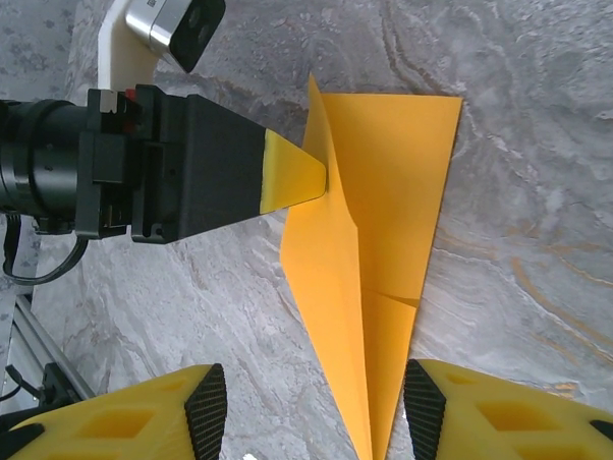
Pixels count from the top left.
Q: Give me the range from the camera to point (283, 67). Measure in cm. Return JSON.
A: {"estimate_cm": 25.8}
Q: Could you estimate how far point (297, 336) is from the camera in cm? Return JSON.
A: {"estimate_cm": 23.3}
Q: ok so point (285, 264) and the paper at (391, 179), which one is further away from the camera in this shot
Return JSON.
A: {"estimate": "point (285, 264)"}
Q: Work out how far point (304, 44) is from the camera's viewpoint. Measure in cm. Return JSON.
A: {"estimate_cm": 24.7}
